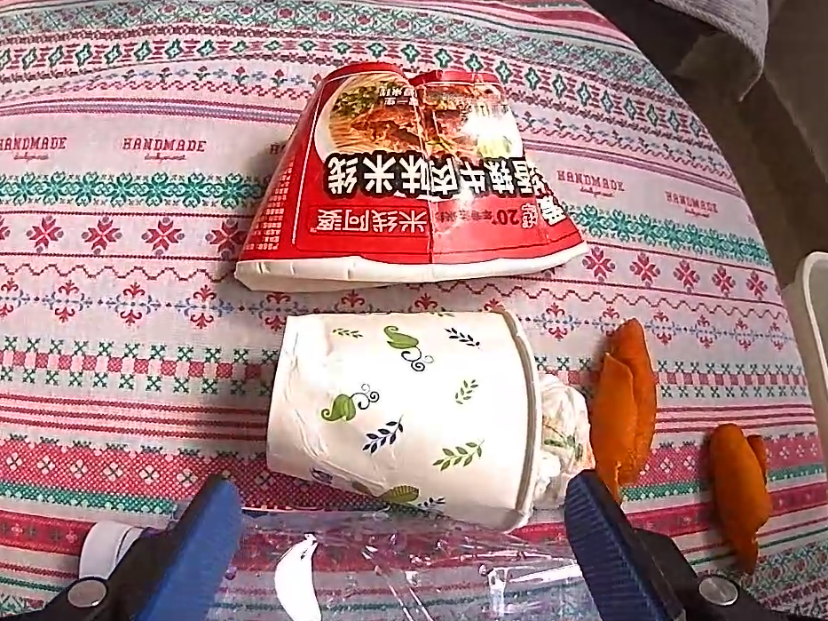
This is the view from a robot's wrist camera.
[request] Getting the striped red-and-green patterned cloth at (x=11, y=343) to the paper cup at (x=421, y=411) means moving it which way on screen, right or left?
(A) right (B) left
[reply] (A) right
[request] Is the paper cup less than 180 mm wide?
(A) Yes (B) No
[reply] (A) Yes
